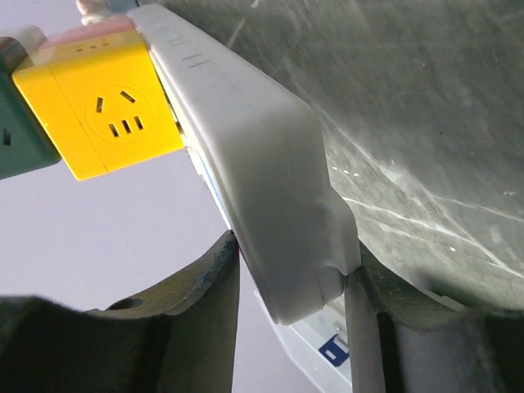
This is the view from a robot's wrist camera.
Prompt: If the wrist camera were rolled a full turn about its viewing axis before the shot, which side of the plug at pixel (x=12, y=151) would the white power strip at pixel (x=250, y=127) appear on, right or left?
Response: right

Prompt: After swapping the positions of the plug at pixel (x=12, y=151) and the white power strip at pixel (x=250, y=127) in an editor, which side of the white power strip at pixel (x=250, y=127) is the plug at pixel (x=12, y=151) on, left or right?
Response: right

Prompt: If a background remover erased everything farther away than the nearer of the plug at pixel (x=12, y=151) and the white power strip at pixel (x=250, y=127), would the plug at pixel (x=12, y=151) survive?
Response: no

